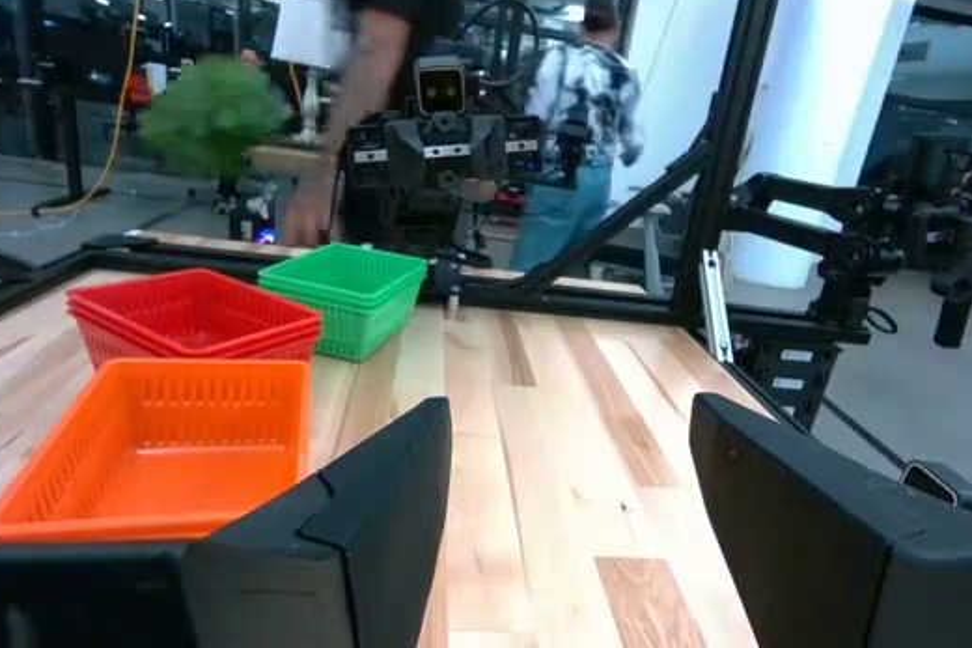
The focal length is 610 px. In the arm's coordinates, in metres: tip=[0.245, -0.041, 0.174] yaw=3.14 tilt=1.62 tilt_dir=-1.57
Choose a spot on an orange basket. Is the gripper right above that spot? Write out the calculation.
Orange basket: at (176, 449)
Where the gripper would land: below the picture
Offset right in the picture ≈ -0.197 m
Offset up in the picture ≈ 0.234 m
Picture right, in the arm's axes = (cos(yaw), sin(yaw)) = (cos(3.14), sin(3.14)) = (-1.000, 0.002)
Picture up, in the arm's axes = (-sin(yaw), cos(yaw)) = (-0.002, -1.000)
Move = offset right × picture right + offset up × picture up = -0.197 × (-1.000, 0.002) + 0.234 × (-0.002, -1.000) = (0.197, -0.234) m
Target = tip + move = (0.245, -0.041) + (0.197, -0.234) = (0.442, -0.275) m
Distance to move = √(0.197² + (-0.234)²) = 0.306 m
Lined up (within 0.02 m)? 0.306 ≥ 0.02, so no
